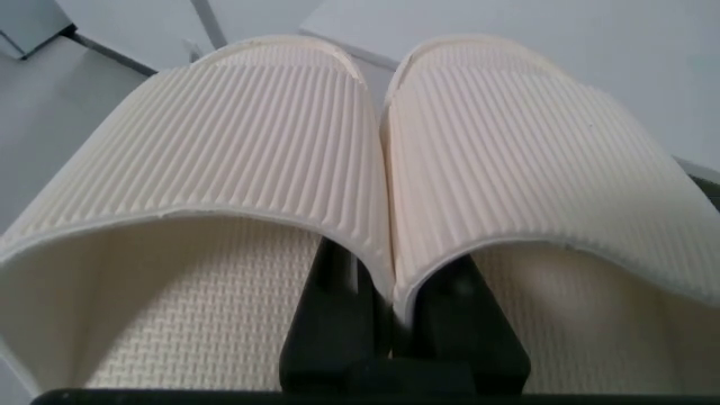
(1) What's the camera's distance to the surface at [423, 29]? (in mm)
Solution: 362 millimeters
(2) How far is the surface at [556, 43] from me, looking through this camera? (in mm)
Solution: 330 millimeters
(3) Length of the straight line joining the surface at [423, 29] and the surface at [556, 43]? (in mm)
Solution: 123 millimeters
